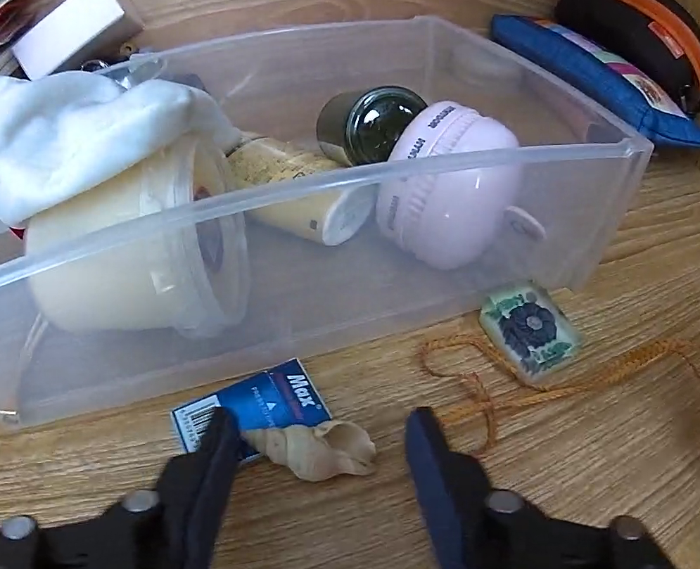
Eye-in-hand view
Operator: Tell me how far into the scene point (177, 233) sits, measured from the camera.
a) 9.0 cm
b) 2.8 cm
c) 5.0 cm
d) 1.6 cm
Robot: a)
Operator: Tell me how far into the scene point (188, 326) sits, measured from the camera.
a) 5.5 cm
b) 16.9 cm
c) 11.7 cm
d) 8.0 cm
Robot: c)
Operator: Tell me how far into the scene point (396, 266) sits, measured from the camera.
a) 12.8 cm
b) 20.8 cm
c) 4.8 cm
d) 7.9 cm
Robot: a)
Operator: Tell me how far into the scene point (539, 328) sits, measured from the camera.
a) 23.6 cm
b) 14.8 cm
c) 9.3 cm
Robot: b)
